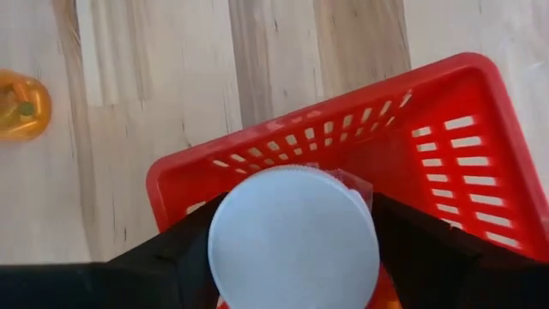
Where's the orange bottle at [21, 105] relative to the claw, left or right?
1. right
2. left
2
What side-to-side motion aligns the claw with the white cap at [292, 240]?
0.7 centimeters to the left
In this camera frame, is the orange bottle at [21, 105] above or below where the gripper is pointing, i.e. should it move up or down?
1. up
2. down
1
The orange bottle at [21, 105] — how far ahead of the fingertips along the approach axis?
1. 3.2 centimeters
2. 5.2 centimeters
3. 1.9 centimeters
4. 1.2 centimeters
2
